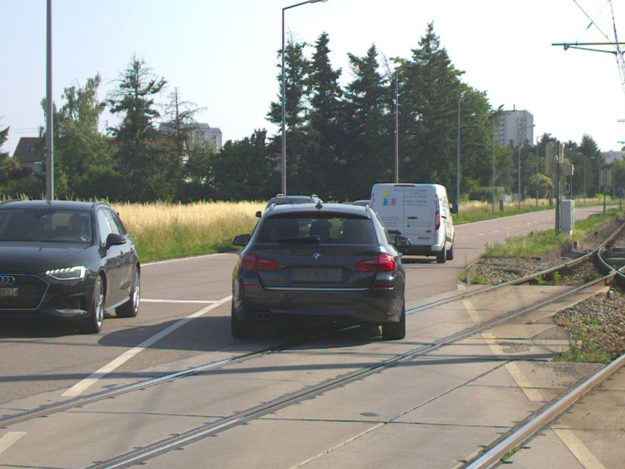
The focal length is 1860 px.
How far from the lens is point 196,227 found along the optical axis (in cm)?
5404

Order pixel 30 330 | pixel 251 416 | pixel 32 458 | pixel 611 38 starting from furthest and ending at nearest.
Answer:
pixel 611 38 > pixel 30 330 > pixel 251 416 > pixel 32 458

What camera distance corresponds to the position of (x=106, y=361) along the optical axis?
16.8 m

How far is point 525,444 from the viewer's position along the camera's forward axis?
37.8 feet

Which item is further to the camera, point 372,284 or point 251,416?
point 372,284

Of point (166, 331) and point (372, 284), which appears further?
point (166, 331)

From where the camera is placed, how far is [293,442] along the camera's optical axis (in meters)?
11.6

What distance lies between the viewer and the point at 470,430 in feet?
40.2

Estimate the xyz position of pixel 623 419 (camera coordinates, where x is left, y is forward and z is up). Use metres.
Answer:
(-2.14, 12.82, -1.26)

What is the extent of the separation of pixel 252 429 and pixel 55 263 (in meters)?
8.65

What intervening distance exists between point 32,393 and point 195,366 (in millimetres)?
2662

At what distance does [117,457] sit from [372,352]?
7453 mm

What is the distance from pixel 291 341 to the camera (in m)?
19.4

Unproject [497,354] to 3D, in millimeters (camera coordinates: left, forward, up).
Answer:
(-1786, 17987, -1154)

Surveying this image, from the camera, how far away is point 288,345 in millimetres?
19143

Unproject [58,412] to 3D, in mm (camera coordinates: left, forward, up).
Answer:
(1797, 13141, -1250)

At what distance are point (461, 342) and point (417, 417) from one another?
6721 mm

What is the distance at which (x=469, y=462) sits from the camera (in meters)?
10.8

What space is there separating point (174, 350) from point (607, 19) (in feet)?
111

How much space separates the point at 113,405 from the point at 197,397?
2.46 ft

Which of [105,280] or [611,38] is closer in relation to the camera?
[105,280]

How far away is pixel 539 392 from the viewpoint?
14565mm

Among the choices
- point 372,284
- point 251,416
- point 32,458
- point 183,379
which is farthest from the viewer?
point 372,284
